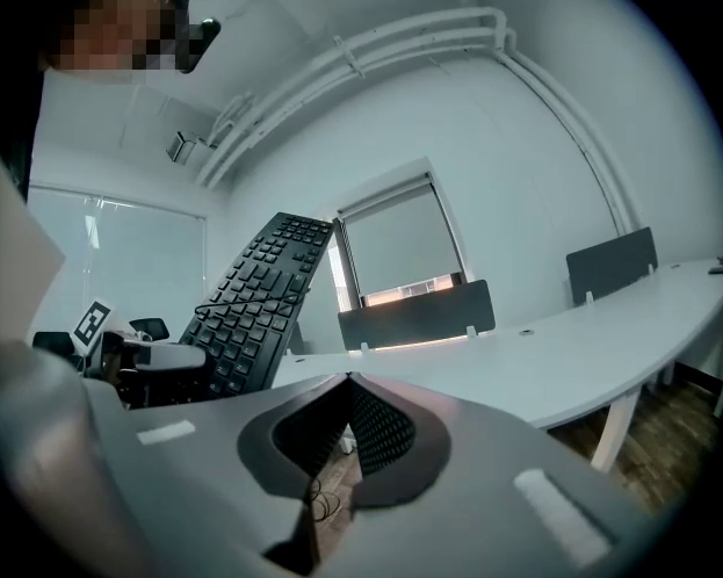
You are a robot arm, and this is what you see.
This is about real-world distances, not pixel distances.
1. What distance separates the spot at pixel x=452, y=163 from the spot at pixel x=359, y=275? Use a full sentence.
The straight-line distance between the spot at pixel x=452, y=163 and the spot at pixel x=359, y=275 is 0.89 m.
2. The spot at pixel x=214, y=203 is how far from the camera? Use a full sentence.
The z-distance from the camera to the spot at pixel x=214, y=203 is 1.53 m.
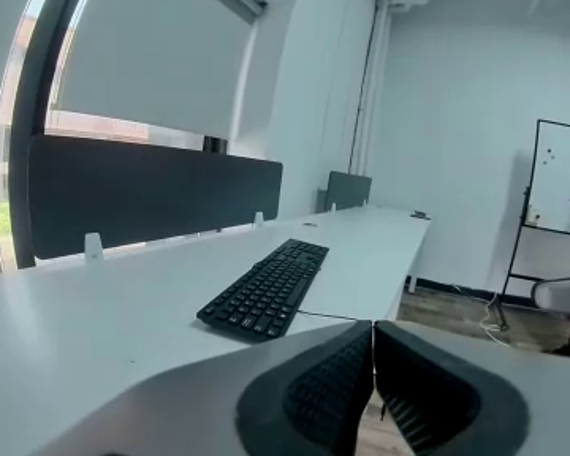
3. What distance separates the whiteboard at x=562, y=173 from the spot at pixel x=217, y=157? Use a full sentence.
The straight-line distance between the whiteboard at x=562, y=173 and the spot at pixel x=217, y=157 is 2.22 m.
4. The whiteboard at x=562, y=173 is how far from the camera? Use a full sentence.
The z-distance from the camera to the whiteboard at x=562, y=173 is 0.95 m.
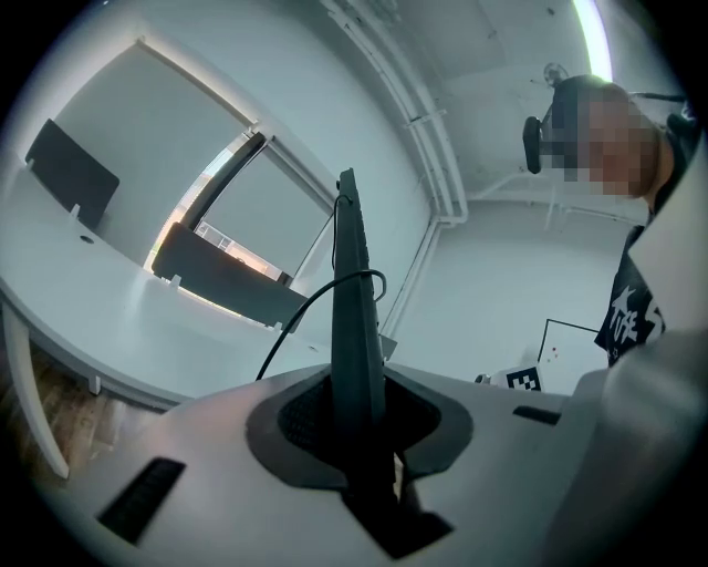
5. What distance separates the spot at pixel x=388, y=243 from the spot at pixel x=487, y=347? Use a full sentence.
The straight-line distance between the spot at pixel x=388, y=243 and the spot at pixel x=487, y=347 is 1.42 m.
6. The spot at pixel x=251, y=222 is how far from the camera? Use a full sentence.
The z-distance from the camera to the spot at pixel x=251, y=222 is 0.85 m.
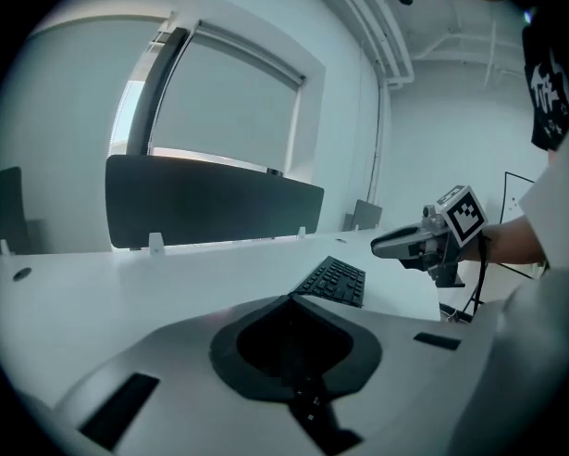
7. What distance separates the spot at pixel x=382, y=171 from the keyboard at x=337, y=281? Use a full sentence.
The straight-line distance between the spot at pixel x=382, y=171 and the keyboard at x=337, y=281 is 1.53 m.
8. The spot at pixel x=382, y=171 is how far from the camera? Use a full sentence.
The z-distance from the camera to the spot at pixel x=382, y=171 is 1.26 m.
